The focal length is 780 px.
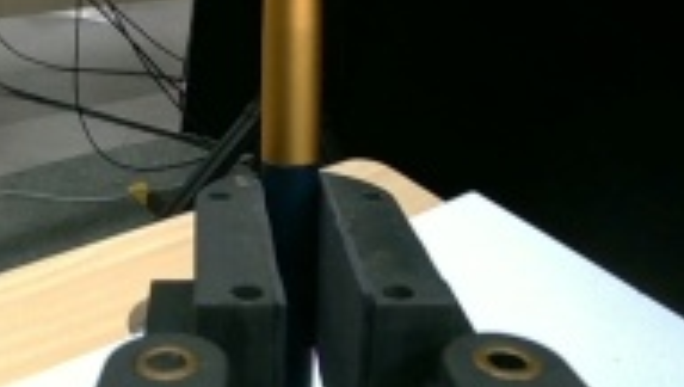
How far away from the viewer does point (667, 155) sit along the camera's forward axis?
99.2 centimetres

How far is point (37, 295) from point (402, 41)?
92.3 cm

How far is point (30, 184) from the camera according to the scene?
5.401 ft

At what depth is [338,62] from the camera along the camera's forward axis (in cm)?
135.6

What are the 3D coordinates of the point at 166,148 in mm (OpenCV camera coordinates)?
(-437, -111, 1887)

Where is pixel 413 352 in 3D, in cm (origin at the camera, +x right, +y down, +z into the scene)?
(0.7, 1.6, 8.0)

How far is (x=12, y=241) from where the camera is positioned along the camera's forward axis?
1.473m

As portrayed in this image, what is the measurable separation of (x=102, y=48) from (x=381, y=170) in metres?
1.877

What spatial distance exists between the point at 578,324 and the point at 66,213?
1332 millimetres

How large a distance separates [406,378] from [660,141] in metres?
0.989

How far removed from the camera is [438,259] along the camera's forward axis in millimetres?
495

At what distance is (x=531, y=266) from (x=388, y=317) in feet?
1.466

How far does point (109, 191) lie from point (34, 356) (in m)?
1.357

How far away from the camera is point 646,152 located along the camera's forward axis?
1.010 metres

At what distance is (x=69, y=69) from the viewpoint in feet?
7.027

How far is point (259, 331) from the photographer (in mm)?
77

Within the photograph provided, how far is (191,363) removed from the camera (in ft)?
0.227

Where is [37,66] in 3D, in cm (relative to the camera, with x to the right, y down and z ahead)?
(-87.0, -36.4, 211.9)
